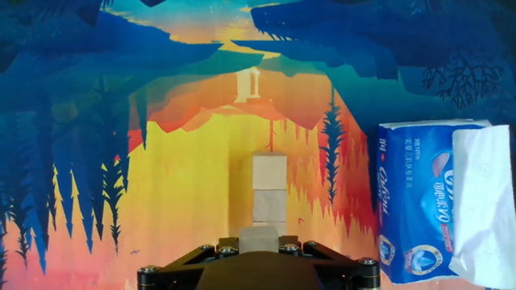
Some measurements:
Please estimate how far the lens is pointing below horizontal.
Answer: 82 deg.
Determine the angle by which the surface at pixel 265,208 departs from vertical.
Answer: 87 deg.
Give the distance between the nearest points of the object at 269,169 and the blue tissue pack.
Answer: 0.09 meters.
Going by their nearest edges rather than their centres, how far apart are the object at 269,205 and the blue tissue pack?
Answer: 0.09 meters.
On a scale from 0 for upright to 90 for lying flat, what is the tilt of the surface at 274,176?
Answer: 87 deg.
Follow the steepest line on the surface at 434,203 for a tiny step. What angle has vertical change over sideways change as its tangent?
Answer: 8 deg.
